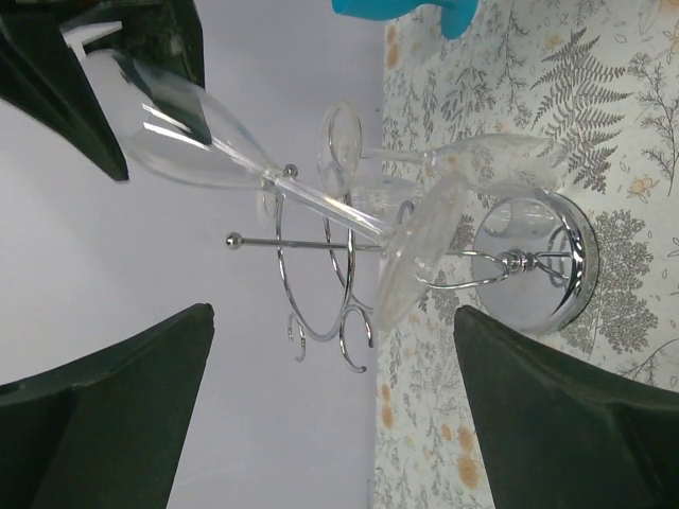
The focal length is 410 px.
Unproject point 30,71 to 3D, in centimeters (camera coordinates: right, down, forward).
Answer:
(-14.6, -8.8, 19.1)

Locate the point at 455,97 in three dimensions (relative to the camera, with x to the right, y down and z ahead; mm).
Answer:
(151, -217, 546)

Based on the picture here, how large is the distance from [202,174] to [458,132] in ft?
1.344

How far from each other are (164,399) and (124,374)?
24 mm

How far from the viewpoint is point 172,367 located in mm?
114

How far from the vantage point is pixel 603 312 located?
1.181 feet

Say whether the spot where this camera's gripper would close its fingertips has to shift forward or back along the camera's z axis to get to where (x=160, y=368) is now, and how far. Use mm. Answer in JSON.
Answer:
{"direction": "back", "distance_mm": 42}

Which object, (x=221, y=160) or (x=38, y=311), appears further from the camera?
(x=38, y=311)

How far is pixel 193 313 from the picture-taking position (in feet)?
0.435

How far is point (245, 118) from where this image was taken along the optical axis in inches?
25.35

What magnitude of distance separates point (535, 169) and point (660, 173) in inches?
4.36

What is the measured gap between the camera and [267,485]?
2.224 ft

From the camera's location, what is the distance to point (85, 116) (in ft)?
0.647

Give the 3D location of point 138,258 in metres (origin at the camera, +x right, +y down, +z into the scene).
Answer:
(-0.291, -0.003, 0.587)

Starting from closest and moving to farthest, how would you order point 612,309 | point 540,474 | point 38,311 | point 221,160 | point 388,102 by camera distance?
point 540,474 < point 221,160 < point 612,309 < point 38,311 < point 388,102

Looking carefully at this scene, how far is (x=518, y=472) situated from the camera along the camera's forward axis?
3.86 inches

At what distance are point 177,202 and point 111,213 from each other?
0.089m

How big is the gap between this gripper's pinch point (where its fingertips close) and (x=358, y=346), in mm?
605

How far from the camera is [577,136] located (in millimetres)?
384

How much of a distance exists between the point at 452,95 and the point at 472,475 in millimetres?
490

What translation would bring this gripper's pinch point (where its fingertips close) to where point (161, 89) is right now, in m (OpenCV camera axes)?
(-0.094, -0.111, 0.073)

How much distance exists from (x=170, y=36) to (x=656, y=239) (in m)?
0.373

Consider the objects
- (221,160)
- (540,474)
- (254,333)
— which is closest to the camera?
(540,474)

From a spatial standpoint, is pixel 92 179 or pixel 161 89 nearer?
pixel 161 89

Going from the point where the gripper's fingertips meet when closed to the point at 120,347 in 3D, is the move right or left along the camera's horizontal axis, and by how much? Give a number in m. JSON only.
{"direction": "left", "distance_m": 0.051}

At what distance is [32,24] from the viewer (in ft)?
0.578

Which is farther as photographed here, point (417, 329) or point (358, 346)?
point (358, 346)
